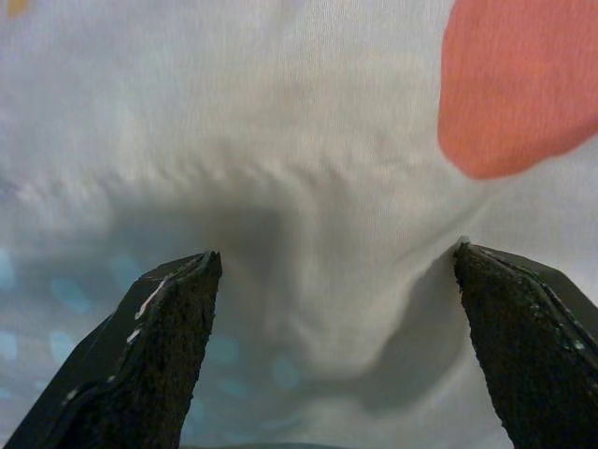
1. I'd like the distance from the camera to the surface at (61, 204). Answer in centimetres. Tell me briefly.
Measured from the camera, the surface at (61, 204) is 9.7 centimetres away.
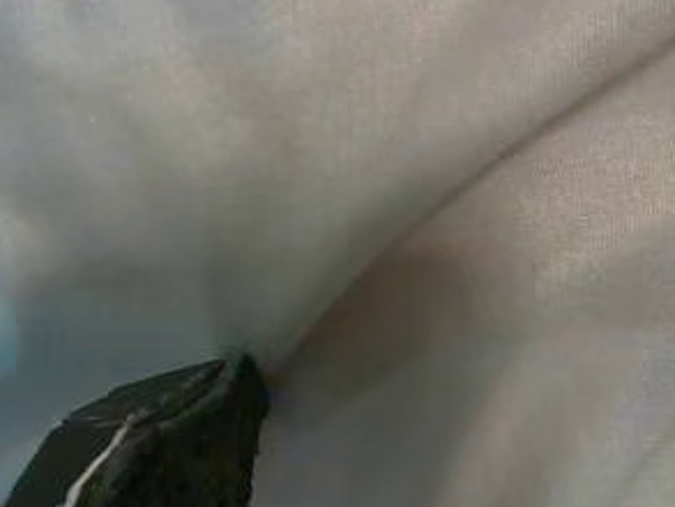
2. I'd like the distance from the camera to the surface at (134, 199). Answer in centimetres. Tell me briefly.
Measured from the camera, the surface at (134, 199) is 10.2 centimetres away.
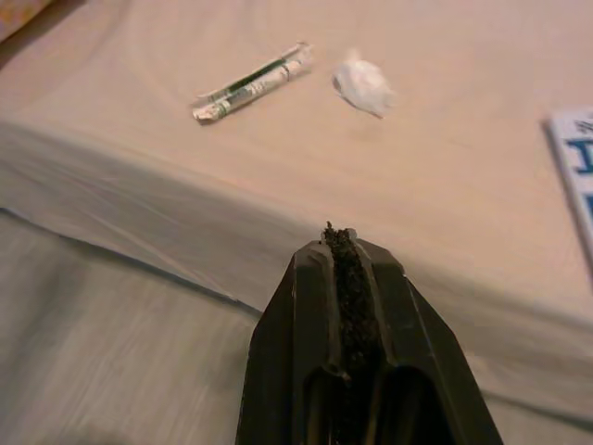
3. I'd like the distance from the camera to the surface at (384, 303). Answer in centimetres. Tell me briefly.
Measured from the camera, the surface at (384, 303) is 6.9 centimetres away.
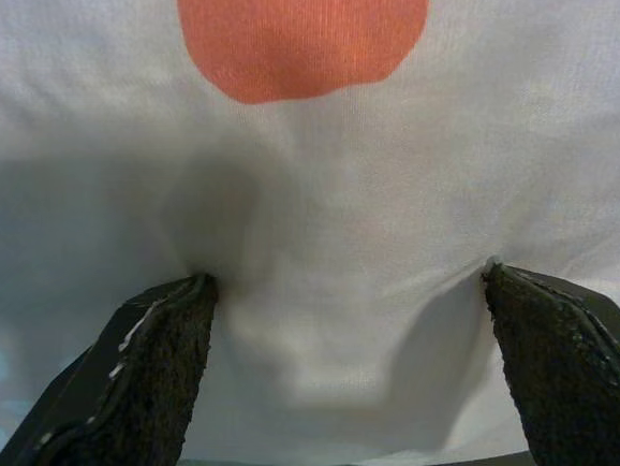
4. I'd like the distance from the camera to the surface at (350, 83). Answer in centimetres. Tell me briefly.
Measured from the camera, the surface at (350, 83) is 7.5 centimetres away.
